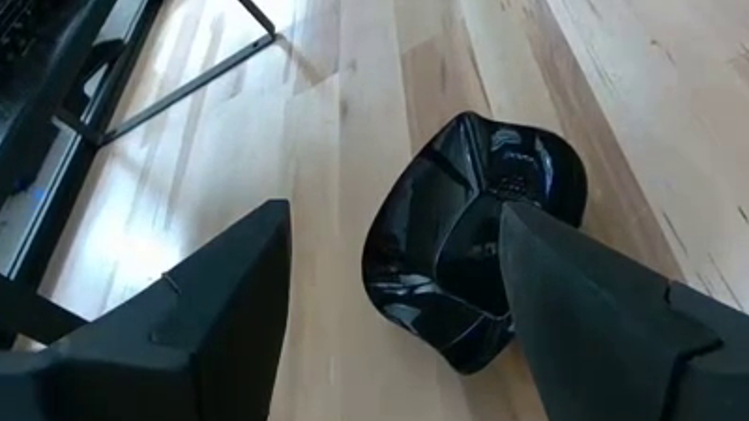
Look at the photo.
Q1. Required end-effector translation to the mini plate located at (x=470, y=238) (cm)?
A1. right 3.7 centimeters, down 6.6 centimeters and forward 11.3 centimeters

